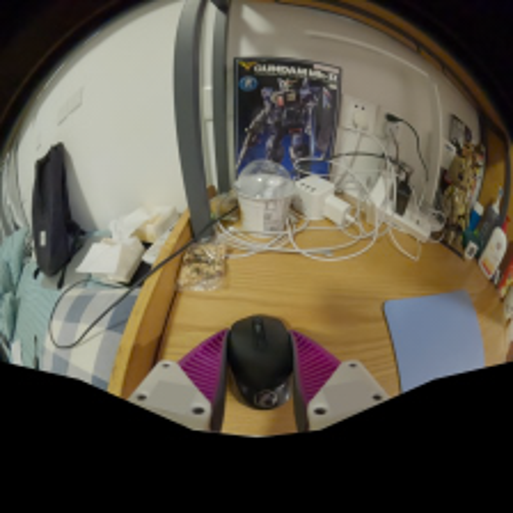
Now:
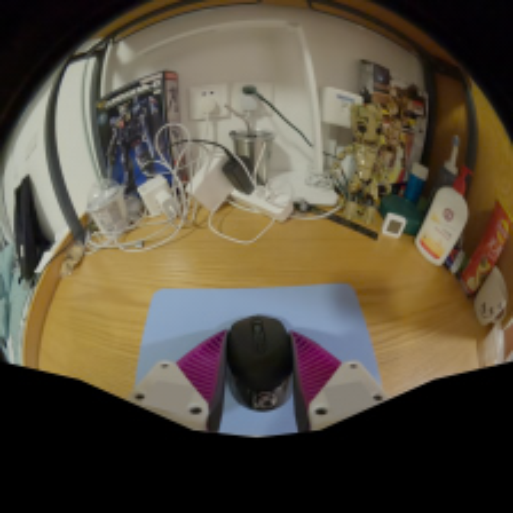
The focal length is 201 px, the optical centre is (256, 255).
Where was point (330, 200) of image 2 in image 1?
[440, 227]
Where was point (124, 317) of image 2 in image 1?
[364, 336]
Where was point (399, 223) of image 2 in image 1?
[473, 248]
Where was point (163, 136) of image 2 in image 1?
[329, 136]
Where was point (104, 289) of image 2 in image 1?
[310, 308]
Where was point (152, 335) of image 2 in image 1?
[401, 345]
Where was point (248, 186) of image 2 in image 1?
[404, 209]
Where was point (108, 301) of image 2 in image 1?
[329, 322]
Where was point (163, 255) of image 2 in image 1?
[364, 266]
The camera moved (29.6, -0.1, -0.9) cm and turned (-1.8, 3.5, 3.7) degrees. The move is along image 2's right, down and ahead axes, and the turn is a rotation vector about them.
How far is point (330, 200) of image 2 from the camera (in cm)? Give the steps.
Match in image 1: (440, 227)
Lens distortion: too large to triangulate
Depth ~ 38.4 cm
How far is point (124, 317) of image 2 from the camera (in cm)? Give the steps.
Match in image 1: (364, 336)
Lens distortion: too large to triangulate
Depth ~ 21.6 cm
